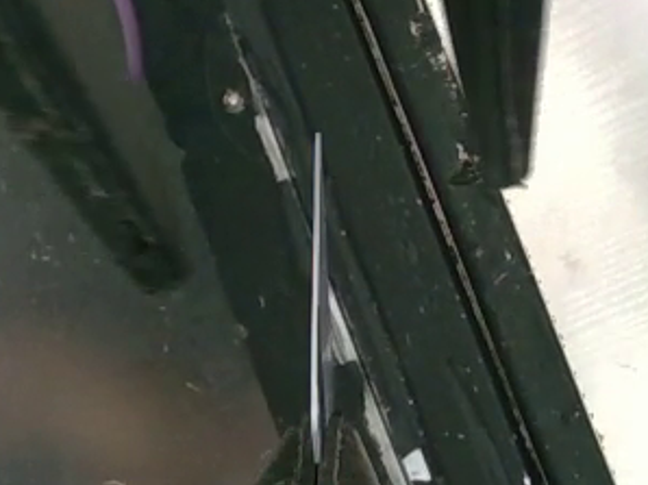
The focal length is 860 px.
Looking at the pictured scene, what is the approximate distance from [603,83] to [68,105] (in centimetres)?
29.2

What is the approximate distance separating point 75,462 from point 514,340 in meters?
0.300

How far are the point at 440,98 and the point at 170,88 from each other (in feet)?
0.512

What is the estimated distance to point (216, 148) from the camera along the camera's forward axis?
0.456 m

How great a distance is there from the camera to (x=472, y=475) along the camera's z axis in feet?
1.277

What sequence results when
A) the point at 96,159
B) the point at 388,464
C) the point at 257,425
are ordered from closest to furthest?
the point at 96,159
the point at 388,464
the point at 257,425

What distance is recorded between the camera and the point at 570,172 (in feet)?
1.178

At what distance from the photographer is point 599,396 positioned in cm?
35.5

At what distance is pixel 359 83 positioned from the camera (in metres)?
0.412

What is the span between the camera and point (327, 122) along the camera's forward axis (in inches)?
16.62

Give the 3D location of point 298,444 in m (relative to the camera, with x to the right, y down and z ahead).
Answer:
(-0.004, 0.031, 0.128)

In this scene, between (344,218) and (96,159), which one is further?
(344,218)

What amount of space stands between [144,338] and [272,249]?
0.106 meters

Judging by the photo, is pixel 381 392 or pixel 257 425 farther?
pixel 257 425

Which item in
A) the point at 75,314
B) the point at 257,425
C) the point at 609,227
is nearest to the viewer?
the point at 609,227

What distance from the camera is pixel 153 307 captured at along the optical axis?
0.487m

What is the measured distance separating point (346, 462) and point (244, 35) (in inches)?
13.93

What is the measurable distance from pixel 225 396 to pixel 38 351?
0.492 ft

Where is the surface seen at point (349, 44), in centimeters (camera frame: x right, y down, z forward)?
(1.2, -9.2, 41.4)

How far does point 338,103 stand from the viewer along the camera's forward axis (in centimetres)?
41.8

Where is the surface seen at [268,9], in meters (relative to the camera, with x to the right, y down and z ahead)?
(-0.027, -0.114, 0.437)

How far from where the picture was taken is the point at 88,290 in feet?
1.688

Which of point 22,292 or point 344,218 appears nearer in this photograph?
point 344,218
